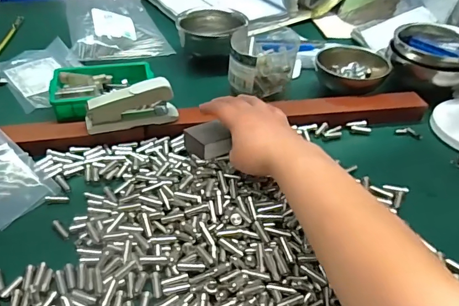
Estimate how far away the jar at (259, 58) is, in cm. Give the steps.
Opposite edges: (228, 62), (296, 62)
Real size: about 10.6 cm
Size in the image = 296 - 228 = 68 px
Focal length: about 400 px
Distance from the camera = focal length * real size / size in the image = 400 * 10.6 / 68 = 62.4 cm
